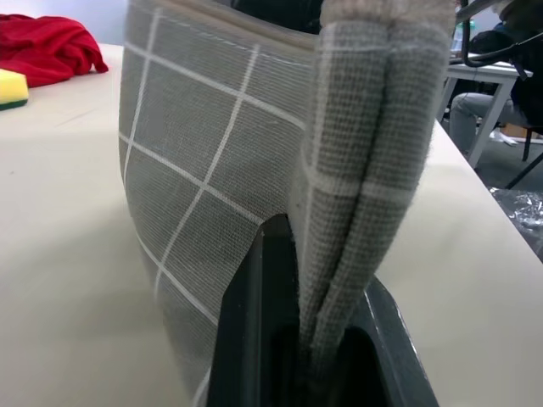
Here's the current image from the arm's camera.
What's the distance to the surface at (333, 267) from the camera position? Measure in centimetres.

5.7 cm

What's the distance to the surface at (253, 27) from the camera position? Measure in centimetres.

9.4 cm

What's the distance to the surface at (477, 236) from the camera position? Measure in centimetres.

23.0 cm

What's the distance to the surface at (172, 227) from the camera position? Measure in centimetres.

11.5 cm

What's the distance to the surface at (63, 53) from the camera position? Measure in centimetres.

45.5 cm

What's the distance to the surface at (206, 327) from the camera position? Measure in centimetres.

10.2 cm

